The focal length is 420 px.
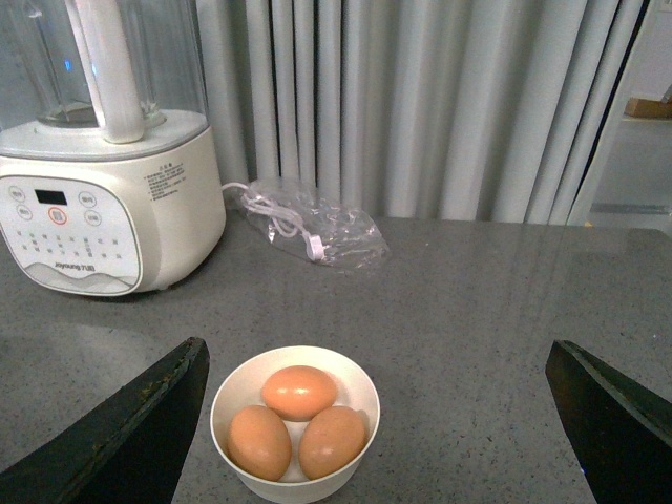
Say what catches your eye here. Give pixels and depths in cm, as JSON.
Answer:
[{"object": "bowl", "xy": [226, 393], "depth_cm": 30.7}]

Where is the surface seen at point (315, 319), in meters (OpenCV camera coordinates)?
(-0.023, 0.067, 0.449)

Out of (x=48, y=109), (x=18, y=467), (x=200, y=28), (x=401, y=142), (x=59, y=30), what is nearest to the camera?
(x=18, y=467)

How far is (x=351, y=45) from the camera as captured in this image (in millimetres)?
537

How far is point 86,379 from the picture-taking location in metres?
0.373

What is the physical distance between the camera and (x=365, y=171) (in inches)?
25.92

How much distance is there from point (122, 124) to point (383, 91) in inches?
14.27

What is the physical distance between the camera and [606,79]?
0.538 m

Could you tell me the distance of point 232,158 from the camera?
0.641 metres

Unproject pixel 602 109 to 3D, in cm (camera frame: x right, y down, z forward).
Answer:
(36.1, -20.1, 56.3)

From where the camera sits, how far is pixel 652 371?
15.39 inches

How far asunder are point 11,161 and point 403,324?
0.410 m

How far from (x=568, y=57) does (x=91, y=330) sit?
0.645 metres

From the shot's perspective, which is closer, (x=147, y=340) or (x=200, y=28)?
(x=147, y=340)

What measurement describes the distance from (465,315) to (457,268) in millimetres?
101

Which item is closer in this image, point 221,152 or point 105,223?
point 105,223

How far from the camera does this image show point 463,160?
631 millimetres

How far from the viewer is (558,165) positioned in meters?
0.616
